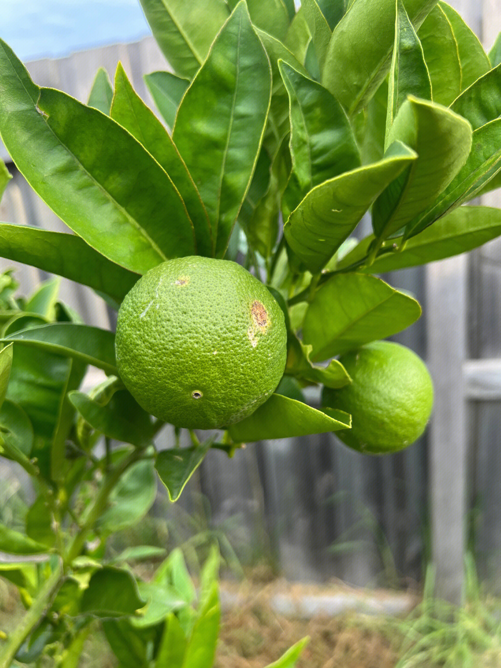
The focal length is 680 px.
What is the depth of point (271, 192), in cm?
31.9
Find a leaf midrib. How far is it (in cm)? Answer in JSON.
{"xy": [228, 135], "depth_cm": 28.1}
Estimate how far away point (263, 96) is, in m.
0.274
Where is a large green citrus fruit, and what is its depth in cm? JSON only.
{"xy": [201, 342], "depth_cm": 24.6}
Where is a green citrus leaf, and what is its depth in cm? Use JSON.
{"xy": [160, 152], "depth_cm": 27.5}
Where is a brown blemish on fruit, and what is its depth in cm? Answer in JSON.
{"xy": [257, 322], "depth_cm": 25.5}
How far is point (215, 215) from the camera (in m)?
0.288
